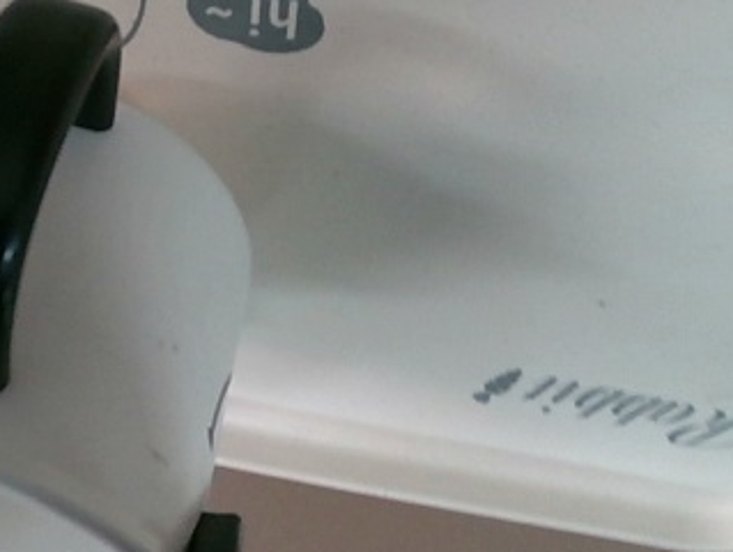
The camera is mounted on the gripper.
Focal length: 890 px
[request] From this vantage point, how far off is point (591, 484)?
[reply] 11.4 inches
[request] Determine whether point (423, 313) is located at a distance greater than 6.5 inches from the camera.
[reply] yes
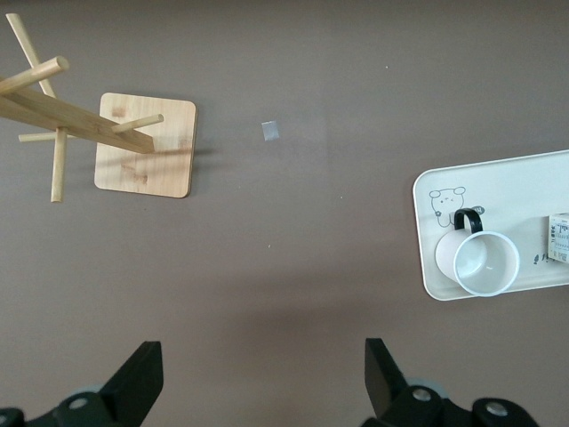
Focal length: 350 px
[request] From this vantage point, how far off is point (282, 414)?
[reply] 23.6 inches
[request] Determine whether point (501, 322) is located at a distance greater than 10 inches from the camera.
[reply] yes
